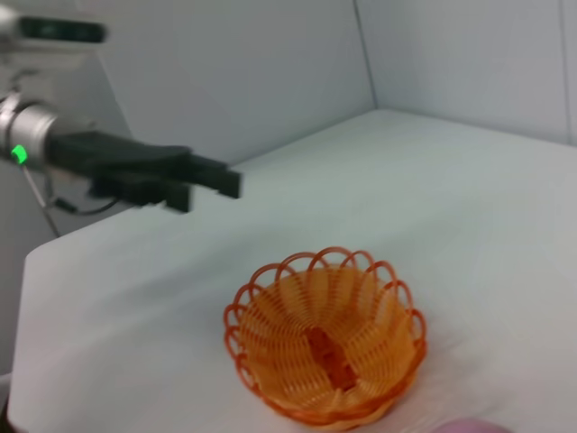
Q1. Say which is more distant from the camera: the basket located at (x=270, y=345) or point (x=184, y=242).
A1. point (x=184, y=242)

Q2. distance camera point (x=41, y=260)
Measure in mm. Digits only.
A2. 734

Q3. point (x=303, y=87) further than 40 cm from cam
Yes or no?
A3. Yes.

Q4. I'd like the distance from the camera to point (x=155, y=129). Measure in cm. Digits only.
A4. 82.5

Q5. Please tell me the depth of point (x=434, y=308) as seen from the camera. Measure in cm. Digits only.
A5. 40.4

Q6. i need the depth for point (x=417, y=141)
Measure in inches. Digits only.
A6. 28.8

